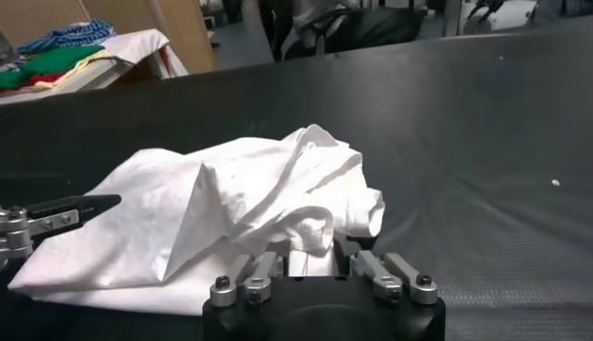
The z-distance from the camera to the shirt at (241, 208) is 25.1cm.
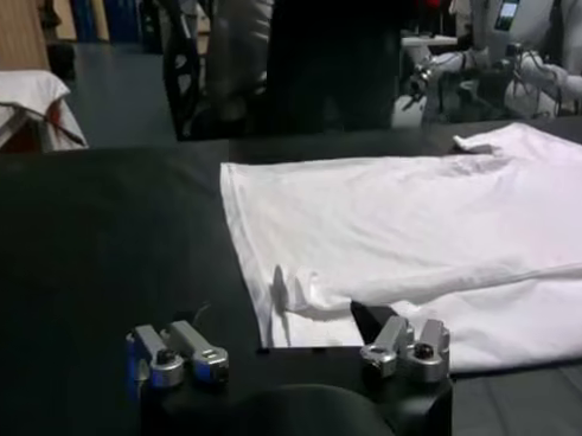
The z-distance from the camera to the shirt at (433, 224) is 39.9cm.
